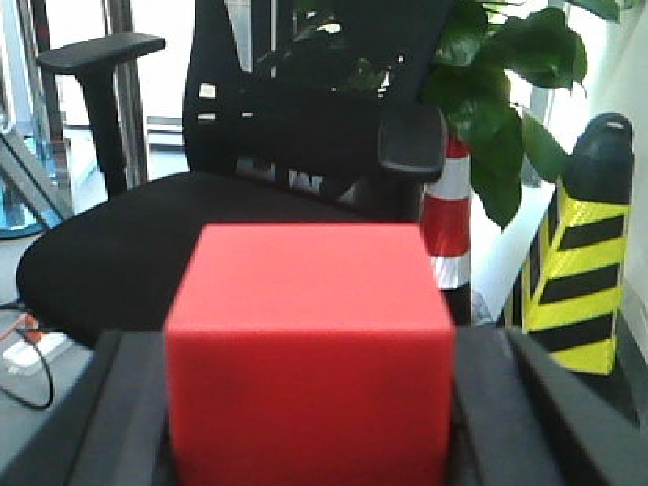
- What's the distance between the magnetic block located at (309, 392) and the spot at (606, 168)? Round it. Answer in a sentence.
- The segment joining the magnetic block located at (309, 392) and the spot at (606, 168) has a length of 4 feet.
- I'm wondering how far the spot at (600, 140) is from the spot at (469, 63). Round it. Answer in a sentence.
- As the crow flies, the spot at (469, 63) to the spot at (600, 140) is 1 foot.
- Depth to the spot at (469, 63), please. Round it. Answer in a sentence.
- The depth of the spot at (469, 63) is 5 feet.
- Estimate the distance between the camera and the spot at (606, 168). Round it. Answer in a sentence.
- Relative to the camera, the spot at (606, 168) sits at a depth of 4 feet.
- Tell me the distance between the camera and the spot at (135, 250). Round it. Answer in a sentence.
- The range from the camera to the spot at (135, 250) is 4 feet.
